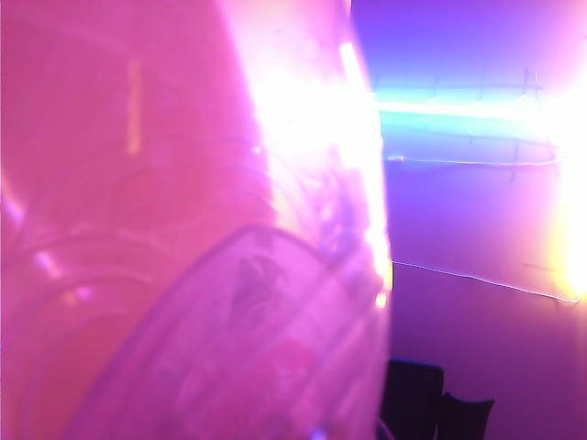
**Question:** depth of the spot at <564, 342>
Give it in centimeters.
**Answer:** Estimated at 152.4 cm.

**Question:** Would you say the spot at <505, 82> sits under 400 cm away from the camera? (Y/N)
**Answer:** Y

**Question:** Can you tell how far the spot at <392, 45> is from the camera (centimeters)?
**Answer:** It's 163.2 cm away.

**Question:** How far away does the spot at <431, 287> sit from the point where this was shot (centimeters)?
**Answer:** Depth: 166.1 cm.

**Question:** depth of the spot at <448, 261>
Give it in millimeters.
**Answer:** 1635 mm or so.

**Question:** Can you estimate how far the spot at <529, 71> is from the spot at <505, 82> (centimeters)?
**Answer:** The distance is about 8.4 cm.

